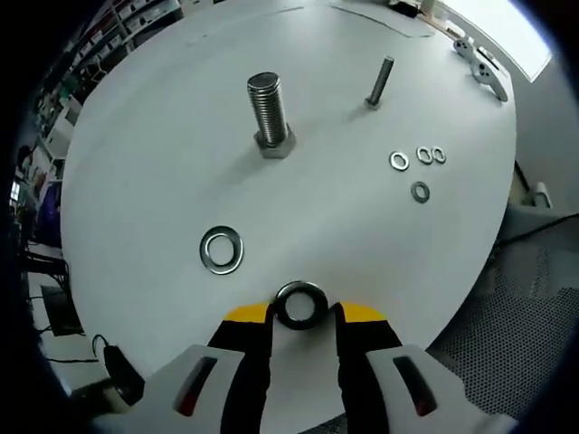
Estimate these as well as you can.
Input: Which is closer: the point at (287, 86), the point at (304, 246)? Answer in a sentence.
Output: For the point at (287, 86) versus the point at (304, 246), closer to the camera is the point at (304, 246).
Input: How far does the camera sit from the point at (389, 307)? In mm, please. Answer in a sentence.
Output: From the viewpoint of this photo, the point at (389, 307) is 122 mm away.
Input: What's the distance between the point at (389, 307) and the point at (159, 174)? In mm, please. Answer in a sentence.
Output: A straight line from the point at (389, 307) to the point at (159, 174) would be 234 mm long.
